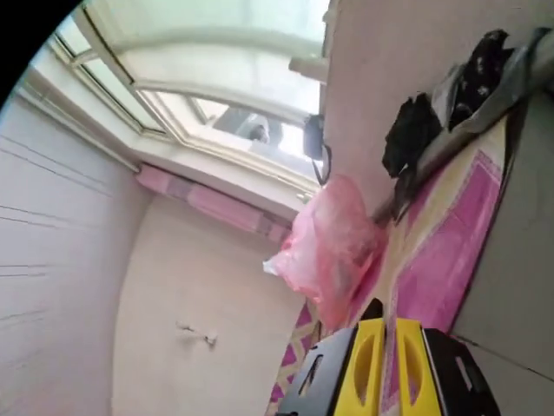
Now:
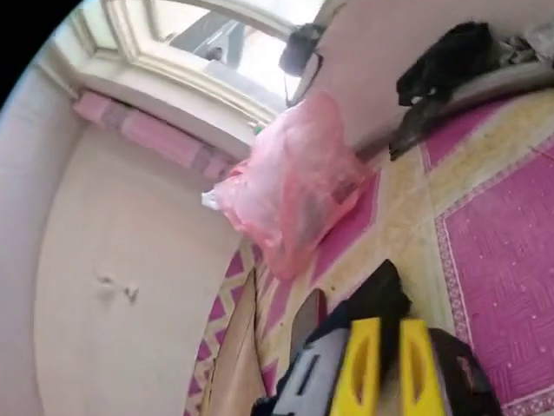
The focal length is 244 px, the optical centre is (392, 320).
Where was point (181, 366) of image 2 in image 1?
[256, 406]
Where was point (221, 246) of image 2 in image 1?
[292, 300]
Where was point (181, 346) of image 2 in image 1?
[255, 388]
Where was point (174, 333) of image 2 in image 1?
[250, 376]
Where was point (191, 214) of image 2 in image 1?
[261, 273]
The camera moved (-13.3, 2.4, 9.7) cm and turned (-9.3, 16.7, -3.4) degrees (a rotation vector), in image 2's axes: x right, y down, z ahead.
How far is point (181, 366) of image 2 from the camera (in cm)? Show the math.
In image 1: (256, 406)
Lens distortion: too large to triangulate
Estimated depth ≈ 211.6 cm
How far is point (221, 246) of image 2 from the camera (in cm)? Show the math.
In image 1: (292, 300)
Lens distortion: too large to triangulate
Estimated depth ≈ 200.3 cm
